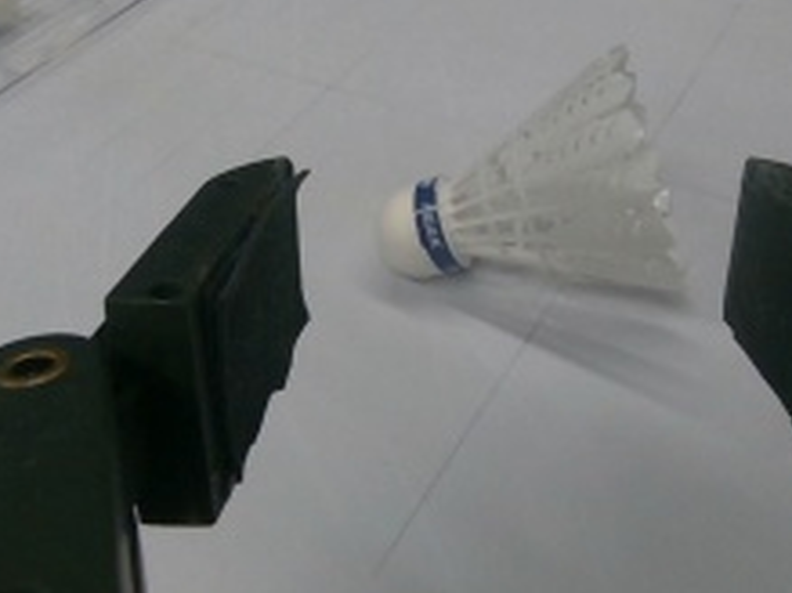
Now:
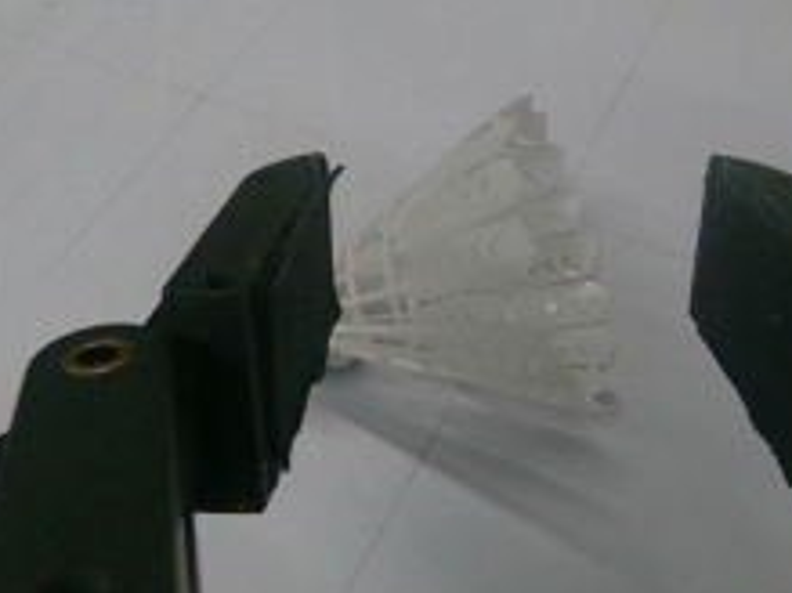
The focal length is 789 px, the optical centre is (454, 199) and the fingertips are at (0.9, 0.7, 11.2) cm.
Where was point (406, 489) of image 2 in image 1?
[515, 363]
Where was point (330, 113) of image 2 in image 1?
[440, 100]
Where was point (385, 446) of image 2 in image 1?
[495, 331]
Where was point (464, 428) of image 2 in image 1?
[564, 320]
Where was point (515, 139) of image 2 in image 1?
[612, 75]
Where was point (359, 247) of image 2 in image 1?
[475, 172]
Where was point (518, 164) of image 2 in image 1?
[613, 103]
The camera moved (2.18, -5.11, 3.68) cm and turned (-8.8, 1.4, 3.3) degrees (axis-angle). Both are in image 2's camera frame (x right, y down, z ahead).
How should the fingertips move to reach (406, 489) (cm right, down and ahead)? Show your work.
Same point in image 1: (515, 363)
Lens distortion: small
With the camera's turn undone = (515, 363) rotated by (8.8, -1.4, -3.3) degrees = (500, 236)
Disparity in y = 236 - 489 = -253 px
Pixels from centre = 236 - 199 = 37 px
Depth = (focal length * move down - pixels from centre * move ahead) / disparity = (789 * (-5.11) - 37 * 3.68) / (-253) = (-4031.79 - 136.16) / (-253) = -4167.95 / (-253) = 16.5 cm
Right of the camera = (x - centre x) * depth / focal length = (406 - 454) * 16.5 / 789 = -1.0 cm
Down from the camera = (y - centre y) * depth / focal length = (489 - 199) * 16.5 / 789 = 6.1 cm
From the fingertips = (right, down, depth) - fingertips = (-1.0, 6.1, 16.5) - (0.9, 0.7, 11.2) = (-1.9, 5.4, 5.3) cm
Between the fingers? no
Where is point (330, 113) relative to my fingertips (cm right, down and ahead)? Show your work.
Same point in image 1: (440, 100)
Lens distortion: small
With the camera's turn undone = (440, 100) rotated by (8.8, -1.4, -3.3) degrees = (410, -25)
Disparity in y = -25 - 113 = -138 px
Pixels from centre = -25 - 199 = -224 px
Depth = (focal length * move down - pixels from centre * move ahead) / disparity = (789 * (-5.11) - (-224) * 3.68) / (-138) = (-4031.79 - (-824.32)) / (-138) = -3207.47 / (-138) = 23.2 cm
Right of the camera = (x - centre x) * depth / focal length = (330 - 454) * 23.2 / 789 = -3.6 cm
Down from the camera = (y - centre y) * depth / focal length = (113 - 199) * 23.2 / 789 = -2.5 cm
From the fingertips = (right, down, depth) - fingertips = (-3.6, -2.5, 23.2) - (0.9, 0.7, 11.2) = (-4.5, -3.2, 12.0) cm
Between the fingers? no
